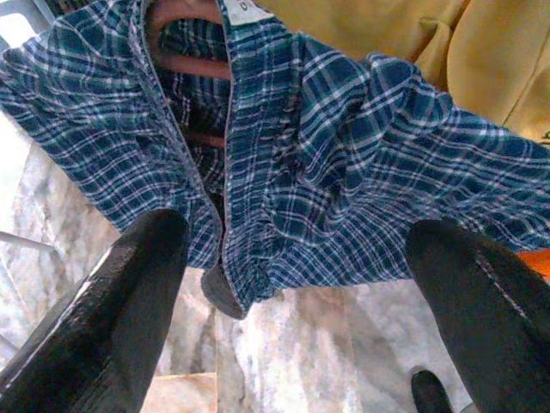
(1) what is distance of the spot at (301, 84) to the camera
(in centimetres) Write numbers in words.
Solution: Fifteen centimetres.
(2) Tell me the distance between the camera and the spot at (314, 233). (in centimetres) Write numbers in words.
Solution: Twenty-four centimetres.
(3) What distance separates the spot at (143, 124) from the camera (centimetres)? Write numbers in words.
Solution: Twenty centimetres.
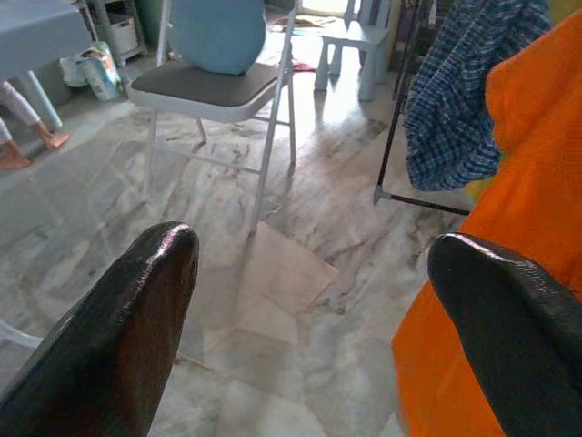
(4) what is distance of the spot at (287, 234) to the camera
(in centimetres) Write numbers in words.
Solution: One hundred nineteen centimetres.
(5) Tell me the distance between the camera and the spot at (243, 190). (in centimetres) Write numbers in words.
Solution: One hundred thirty-three centimetres.
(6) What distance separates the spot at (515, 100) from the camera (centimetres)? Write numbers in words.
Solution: Thirty-eight centimetres.
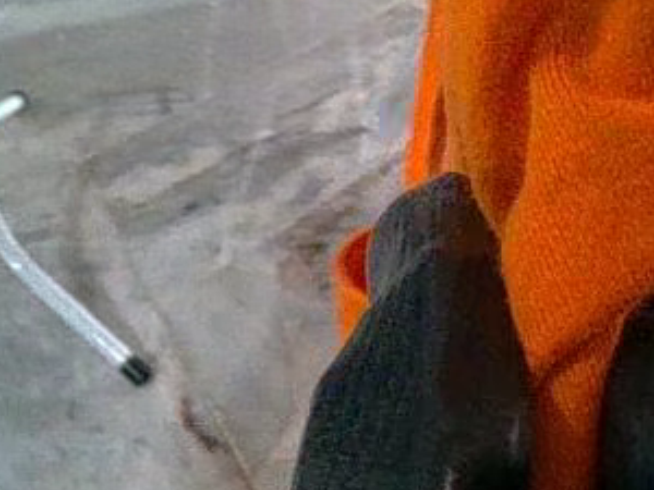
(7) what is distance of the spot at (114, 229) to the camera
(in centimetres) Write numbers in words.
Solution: One hundred twenty-three centimetres.
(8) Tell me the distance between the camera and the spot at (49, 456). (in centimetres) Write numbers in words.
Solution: Ninety-eight centimetres.
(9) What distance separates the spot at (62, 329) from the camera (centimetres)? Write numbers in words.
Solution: One hundred eleven centimetres.
